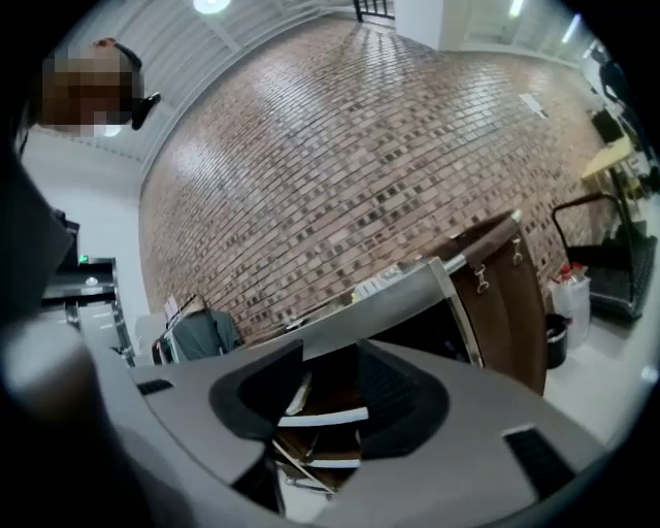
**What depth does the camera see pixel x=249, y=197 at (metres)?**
1.02

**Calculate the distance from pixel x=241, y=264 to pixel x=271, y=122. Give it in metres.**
1.18

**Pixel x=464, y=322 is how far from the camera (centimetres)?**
24

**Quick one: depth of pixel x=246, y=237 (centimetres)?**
102

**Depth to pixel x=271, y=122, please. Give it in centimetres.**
98

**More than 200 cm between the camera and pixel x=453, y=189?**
Nope

